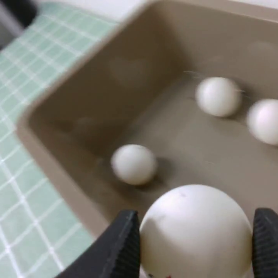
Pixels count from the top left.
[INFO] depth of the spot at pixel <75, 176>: 0.284 meters
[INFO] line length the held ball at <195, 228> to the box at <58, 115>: 0.314 meters
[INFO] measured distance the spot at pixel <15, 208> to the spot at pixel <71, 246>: 0.111 meters
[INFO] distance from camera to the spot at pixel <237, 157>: 0.307 meters
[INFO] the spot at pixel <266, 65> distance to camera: 0.303 meters
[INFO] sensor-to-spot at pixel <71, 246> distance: 0.344 meters
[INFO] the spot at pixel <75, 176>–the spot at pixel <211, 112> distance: 0.146 meters
